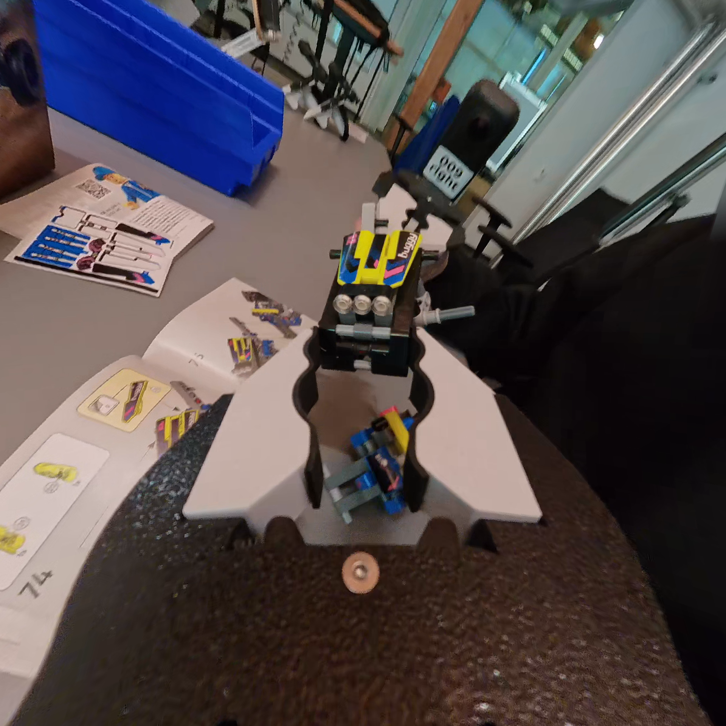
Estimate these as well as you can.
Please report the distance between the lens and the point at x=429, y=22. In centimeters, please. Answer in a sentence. The point at x=429, y=22 sits 430.3 centimeters from the camera.
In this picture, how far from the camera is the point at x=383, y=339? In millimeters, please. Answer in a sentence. Along the camera's viewing axis, the point at x=383, y=339 is 126 millimeters out.
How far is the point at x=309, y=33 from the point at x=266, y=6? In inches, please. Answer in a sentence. The point at x=309, y=33 and the point at x=266, y=6 are 186.4 inches apart.
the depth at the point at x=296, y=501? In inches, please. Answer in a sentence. The z-distance from the camera to the point at x=296, y=501 is 2.8 inches.
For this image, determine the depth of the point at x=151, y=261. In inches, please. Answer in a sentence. The camera sees the point at x=151, y=261 at a depth of 9.9 inches.
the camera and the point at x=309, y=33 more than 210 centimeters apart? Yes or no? Yes
